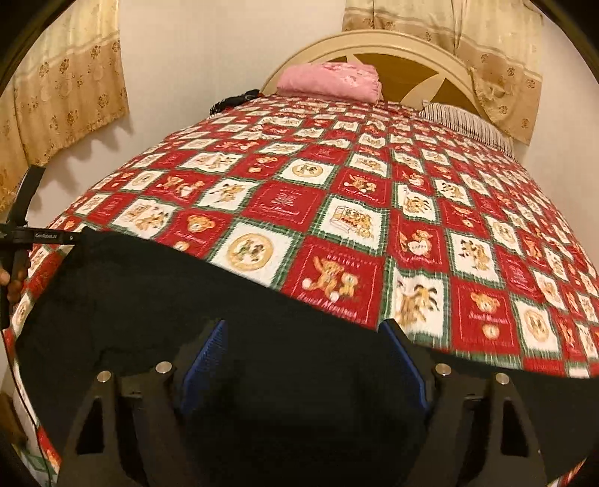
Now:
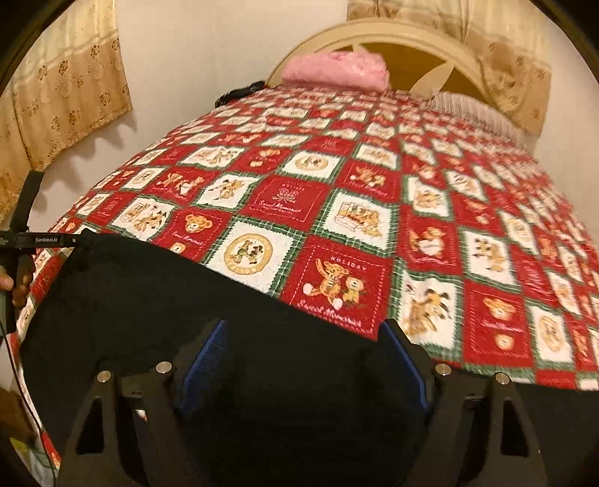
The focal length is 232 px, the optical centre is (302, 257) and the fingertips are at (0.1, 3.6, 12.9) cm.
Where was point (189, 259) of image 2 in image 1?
[192, 256]
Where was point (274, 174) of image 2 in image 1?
[272, 179]
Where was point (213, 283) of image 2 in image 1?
[214, 281]
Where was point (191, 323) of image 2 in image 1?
[193, 321]
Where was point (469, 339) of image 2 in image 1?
[457, 329]
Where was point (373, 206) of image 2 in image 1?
[365, 210]
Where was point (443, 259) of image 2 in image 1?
[430, 258]
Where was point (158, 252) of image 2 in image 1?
[160, 250]
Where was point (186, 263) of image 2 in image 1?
[188, 262]
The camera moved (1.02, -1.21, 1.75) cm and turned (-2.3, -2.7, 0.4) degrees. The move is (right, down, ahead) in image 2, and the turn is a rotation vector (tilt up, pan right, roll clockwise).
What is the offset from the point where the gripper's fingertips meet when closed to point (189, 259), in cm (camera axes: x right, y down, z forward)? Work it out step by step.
Match in image 1: (192, 256)
Lens distortion: too large to triangulate
Depth ≈ 21.8 cm
Right of the camera ≈ -11.6 cm
Down from the camera ≈ 0.2 cm
From the fingertips = (right, down, depth) − fingertips = (-11.6, 0.2, 21.8) − (0.1, 3.6, 12.9) = (-11.7, -3.4, 8.9) cm
Between the fingers? no
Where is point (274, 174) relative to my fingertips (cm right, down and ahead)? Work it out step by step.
Match in image 1: (272, 179)
Lens distortion: small
Without the rotation = (272, 179) rotated by (2.3, 2.7, -0.4) degrees = (282, 169)
Disparity in x = 282 − 274 = 8 px, too small to triangulate
Depth ≈ 32.8 cm
Right of the camera ≈ -4.2 cm
Down from the camera ≈ -12.5 cm
From the fingertips = (right, down, depth) − fingertips = (-4.2, -12.5, 32.8) − (0.1, 3.6, 12.9) = (-4.3, -16.1, 19.9) cm
Between the fingers? no
